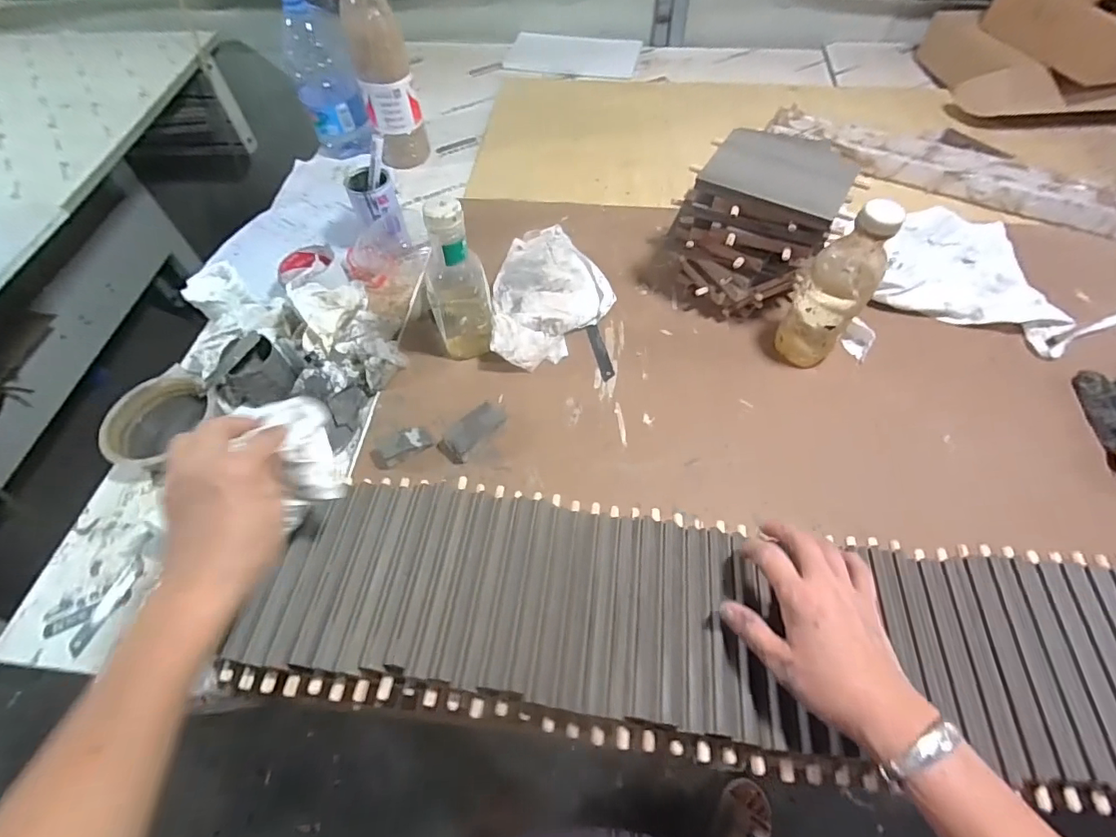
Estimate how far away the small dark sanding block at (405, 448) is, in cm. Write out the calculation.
Opposite edges: (372, 461), (428, 432)
Real size ≈ 7.3 cm
Apparent size = √((428 − 372)² + (461 − 432)²) = 63 px
Focal length ≈ 520 px
Depth = focal length × real size / apparent size = 520 × 7.3 / 63 = 60.3 cm
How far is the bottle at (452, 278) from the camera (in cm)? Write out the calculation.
Opposite edges: (434, 198), (474, 357)
Real size ≈ 19.4 cm
Apparent size = √((474 − 434)² + (357 − 198)²) = 164 px
Depth = focal length × real size / apparent size = 520 × 19.4 / 164 = 61.5 cm
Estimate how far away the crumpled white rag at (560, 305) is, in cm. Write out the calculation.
Opposite edges: (584, 255), (491, 351)
Real size ≈ 18.6 cm
Apparent size = √((584 − 491)² + (351 − 255)²) = 134 px
Depth = focal length × real size / apparent size = 520 × 18.6 / 134 = 72.2 cm
